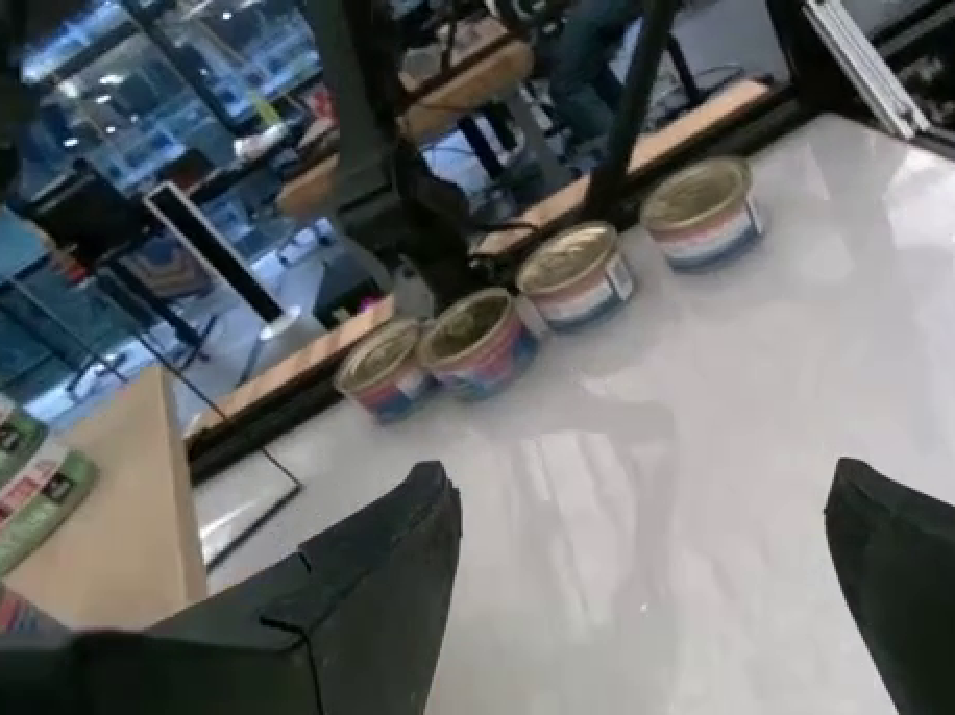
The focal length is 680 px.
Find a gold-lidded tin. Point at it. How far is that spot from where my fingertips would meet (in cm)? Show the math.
Where the fingertips would meet: at (643, 500), depth ≈ 11.0 cm
Gold-lidded tin: at (701, 219), depth ≈ 46.3 cm
Ahead = object depth - fingertip depth = 46.3 - 11.0 = 35.3 cm
Right of the fingertips ≈ 7.3 cm
Down from the fingertips ≈ -13.0 cm
Total distance = √(ahead² + right² + down²) = √(35.3² + 7.3² + (-13.0)²) = 38.3 cm
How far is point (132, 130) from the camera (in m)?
3.562
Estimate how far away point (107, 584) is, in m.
0.248
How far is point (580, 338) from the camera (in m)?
0.502
